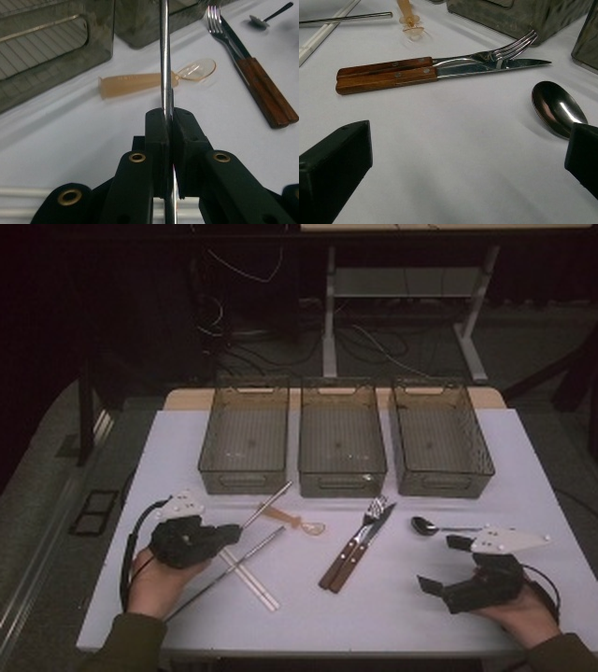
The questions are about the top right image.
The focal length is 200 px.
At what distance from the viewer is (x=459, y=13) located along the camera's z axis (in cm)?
27.3

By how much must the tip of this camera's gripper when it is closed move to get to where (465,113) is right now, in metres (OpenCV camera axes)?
(0.005, -0.005, 0.054)

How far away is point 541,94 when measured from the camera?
0.481 feet

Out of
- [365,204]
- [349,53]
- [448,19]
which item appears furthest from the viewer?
[448,19]

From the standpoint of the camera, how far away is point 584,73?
0.594 feet

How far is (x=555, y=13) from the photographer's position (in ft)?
0.652

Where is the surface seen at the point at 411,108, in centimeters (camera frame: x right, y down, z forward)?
(-3.2, -0.3, 17.6)

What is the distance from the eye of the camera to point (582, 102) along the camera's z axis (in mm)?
160

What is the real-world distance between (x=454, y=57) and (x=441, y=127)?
0.268 feet

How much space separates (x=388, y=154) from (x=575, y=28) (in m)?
0.238

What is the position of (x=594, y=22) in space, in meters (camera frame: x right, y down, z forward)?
(0.118, -0.073, 0.165)

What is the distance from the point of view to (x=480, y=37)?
237mm

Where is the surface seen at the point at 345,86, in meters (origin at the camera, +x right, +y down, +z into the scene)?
(-0.098, -0.024, 0.192)

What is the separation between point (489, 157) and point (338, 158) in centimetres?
9.9

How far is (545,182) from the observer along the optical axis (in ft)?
0.405

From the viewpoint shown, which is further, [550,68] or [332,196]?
[550,68]

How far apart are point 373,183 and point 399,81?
3.73 inches

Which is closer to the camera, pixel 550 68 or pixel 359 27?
pixel 550 68

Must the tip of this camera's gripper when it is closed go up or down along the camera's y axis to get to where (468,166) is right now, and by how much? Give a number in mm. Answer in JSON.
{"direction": "down", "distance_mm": 30}

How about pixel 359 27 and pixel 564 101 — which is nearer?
pixel 564 101

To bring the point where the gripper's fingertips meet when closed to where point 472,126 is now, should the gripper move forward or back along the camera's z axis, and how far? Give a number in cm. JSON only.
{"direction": "forward", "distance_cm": 4.4}

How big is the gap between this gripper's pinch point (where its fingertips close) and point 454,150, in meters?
0.039

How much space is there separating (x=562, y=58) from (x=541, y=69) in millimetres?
28

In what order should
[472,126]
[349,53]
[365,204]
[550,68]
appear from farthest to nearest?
[349,53], [550,68], [472,126], [365,204]

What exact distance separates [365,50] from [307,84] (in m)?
0.074

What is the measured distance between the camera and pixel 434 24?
0.267 meters

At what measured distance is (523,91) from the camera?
173mm
